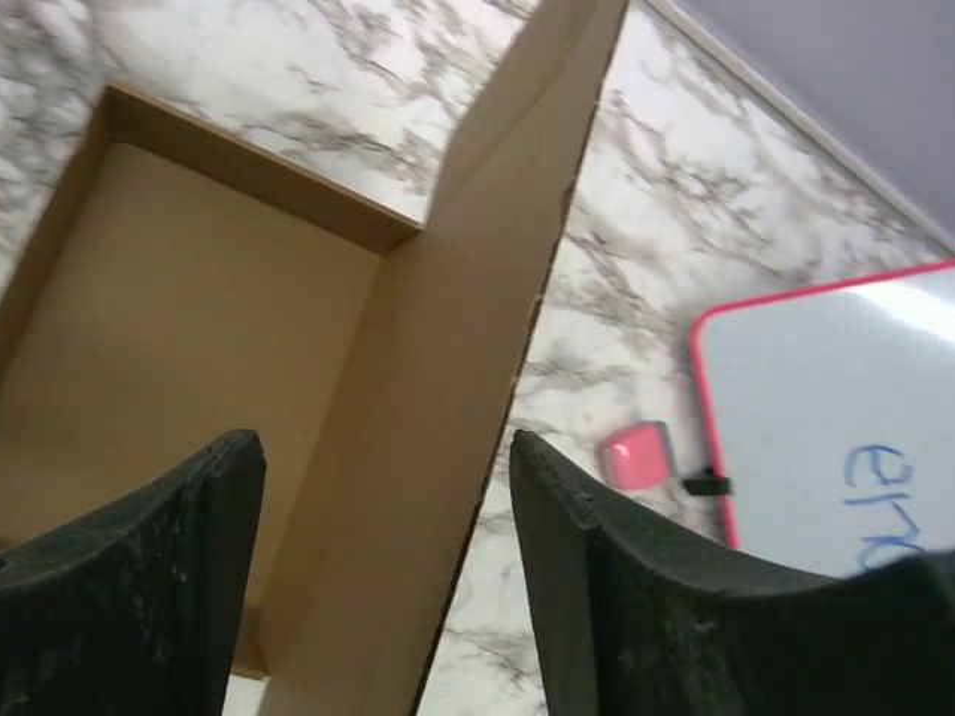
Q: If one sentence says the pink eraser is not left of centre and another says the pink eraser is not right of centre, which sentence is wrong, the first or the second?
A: the second
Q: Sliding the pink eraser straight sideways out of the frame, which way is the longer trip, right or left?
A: left
